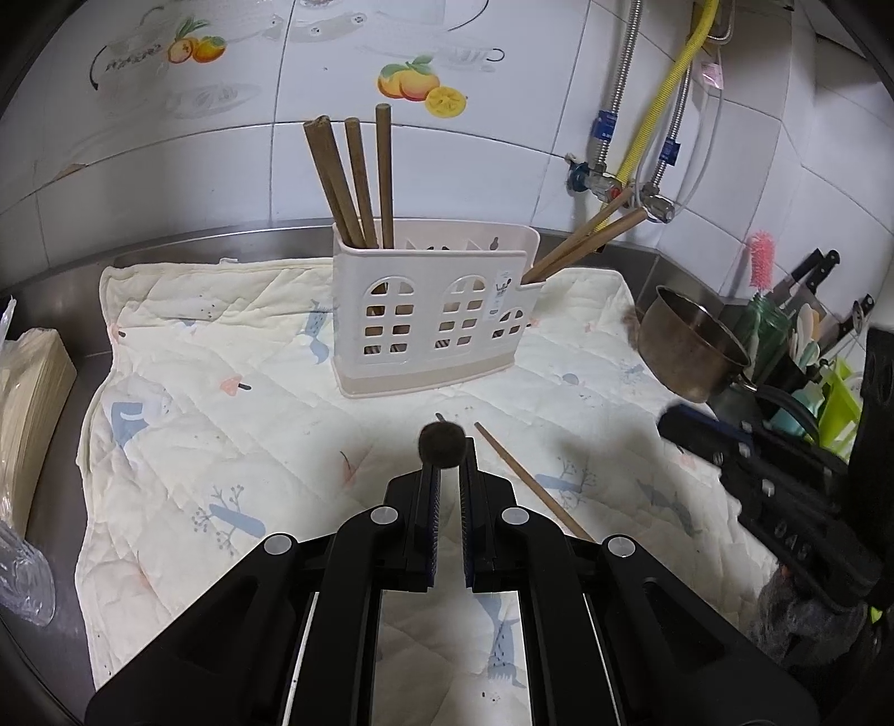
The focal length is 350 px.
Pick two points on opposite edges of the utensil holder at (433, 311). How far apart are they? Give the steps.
Real size ~ 15.5 cm
Edge pixels: (438, 220), (438, 386)
Size in the image = 386 - 220 = 166 px
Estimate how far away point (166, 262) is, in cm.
24.3
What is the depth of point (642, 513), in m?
0.25
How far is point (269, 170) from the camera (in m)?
0.27
